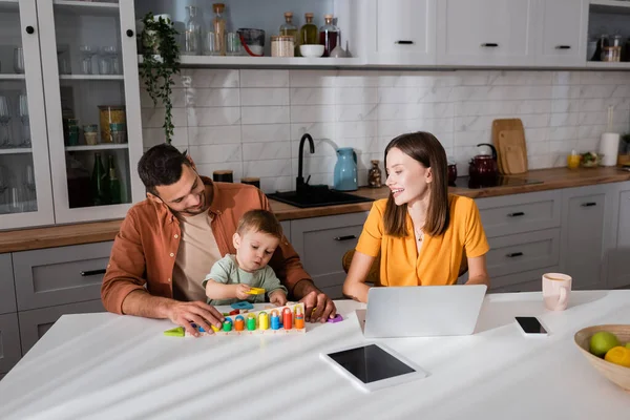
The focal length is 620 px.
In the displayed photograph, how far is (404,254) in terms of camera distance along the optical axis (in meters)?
2.11

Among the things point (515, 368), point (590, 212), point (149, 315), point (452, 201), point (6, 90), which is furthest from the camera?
point (590, 212)

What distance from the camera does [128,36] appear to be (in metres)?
2.84

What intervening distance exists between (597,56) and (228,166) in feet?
9.45

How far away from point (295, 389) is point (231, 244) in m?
0.91

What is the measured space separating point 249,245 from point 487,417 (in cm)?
88

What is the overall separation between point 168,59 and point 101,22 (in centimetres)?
34

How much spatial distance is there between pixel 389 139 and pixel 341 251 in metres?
1.05

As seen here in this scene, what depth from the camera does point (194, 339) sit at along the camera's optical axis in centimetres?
157

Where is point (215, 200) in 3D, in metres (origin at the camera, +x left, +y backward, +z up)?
(0.34, -2.12, 0.03)

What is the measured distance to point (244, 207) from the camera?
2.17m

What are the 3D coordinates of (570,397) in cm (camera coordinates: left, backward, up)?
(-51, -125, -37)

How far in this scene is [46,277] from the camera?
2.66 m

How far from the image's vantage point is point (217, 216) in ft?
6.95

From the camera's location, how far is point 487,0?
3.74 m

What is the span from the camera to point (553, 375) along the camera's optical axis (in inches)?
53.0

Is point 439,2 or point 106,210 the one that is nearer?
point 106,210

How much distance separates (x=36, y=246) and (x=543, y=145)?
3.55 metres

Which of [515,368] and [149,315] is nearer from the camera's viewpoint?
[515,368]

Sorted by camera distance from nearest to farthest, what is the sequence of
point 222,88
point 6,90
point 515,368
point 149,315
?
point 515,368
point 149,315
point 6,90
point 222,88

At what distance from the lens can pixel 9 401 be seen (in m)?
1.26

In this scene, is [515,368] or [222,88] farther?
[222,88]

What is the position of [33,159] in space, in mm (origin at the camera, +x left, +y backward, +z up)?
(1252, -2766, 226)
